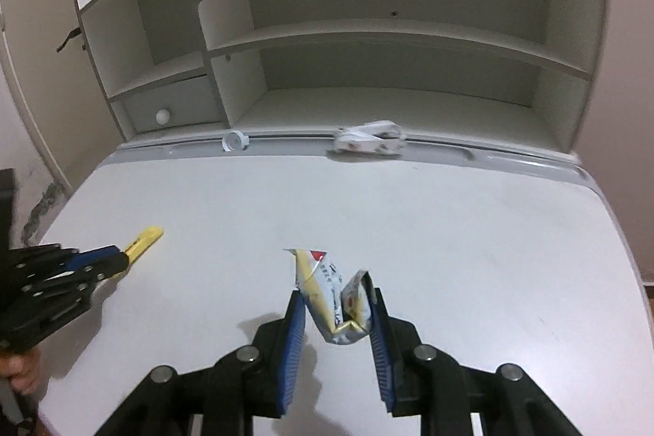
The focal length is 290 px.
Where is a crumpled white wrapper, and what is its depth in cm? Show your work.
Location: (370, 138)
Edge pixels: (334, 135), (404, 139)
Apparent span = sqrt((404 - 334)^2 + (139 - 135)^2) = 70 px
True span ≈ 7.6 cm
Depth = focal length * true span / apparent span = 290 * 7.6 / 70 = 31.5 cm
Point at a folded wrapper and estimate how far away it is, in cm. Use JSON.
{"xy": [333, 298], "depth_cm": 10.9}
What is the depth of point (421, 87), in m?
0.419
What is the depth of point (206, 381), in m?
0.069
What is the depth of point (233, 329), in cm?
18.7
